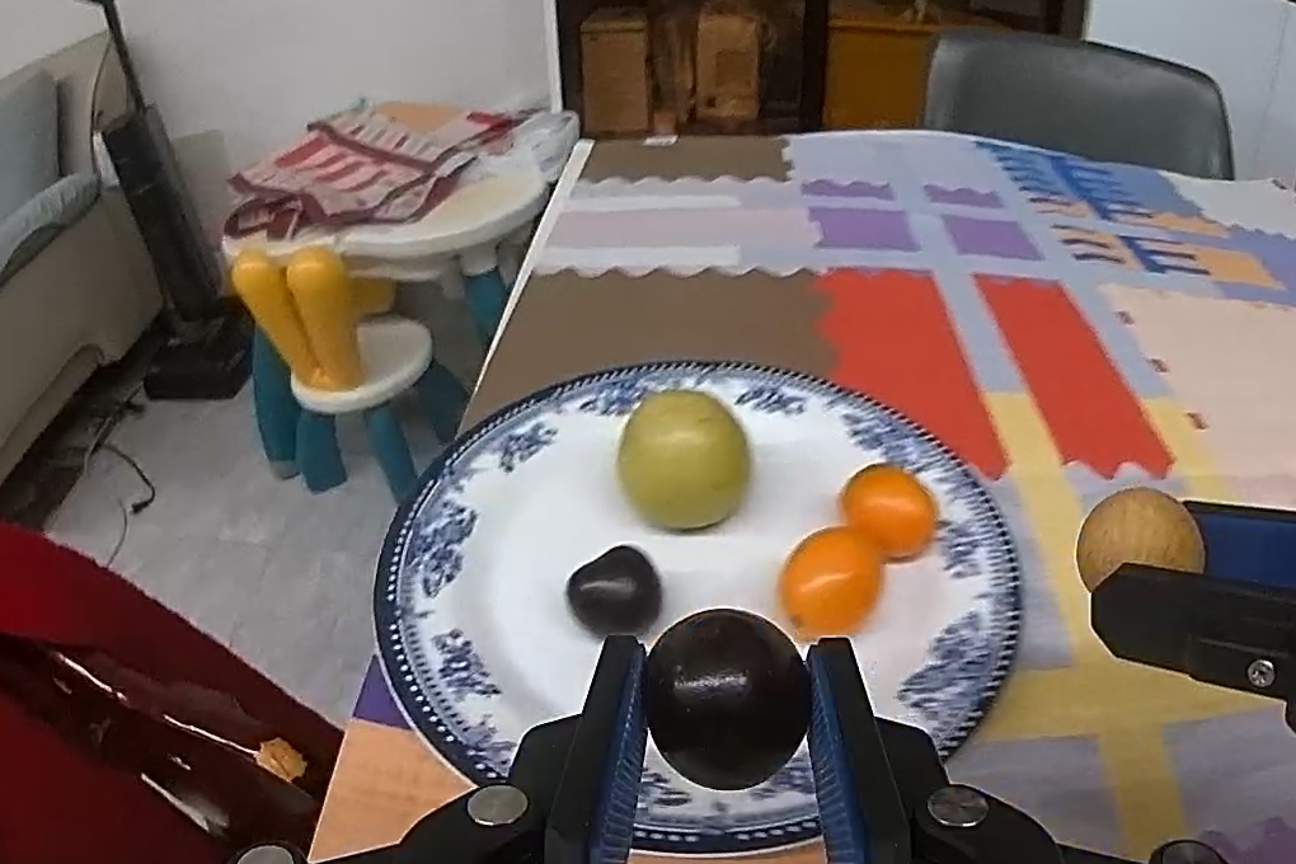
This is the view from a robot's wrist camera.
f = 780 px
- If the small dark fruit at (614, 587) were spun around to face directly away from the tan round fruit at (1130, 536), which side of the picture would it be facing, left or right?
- Left.
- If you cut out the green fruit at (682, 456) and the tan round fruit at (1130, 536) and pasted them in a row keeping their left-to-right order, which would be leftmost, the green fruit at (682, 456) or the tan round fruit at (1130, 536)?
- The green fruit.
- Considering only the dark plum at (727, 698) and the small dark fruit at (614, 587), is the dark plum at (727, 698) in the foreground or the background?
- The foreground.
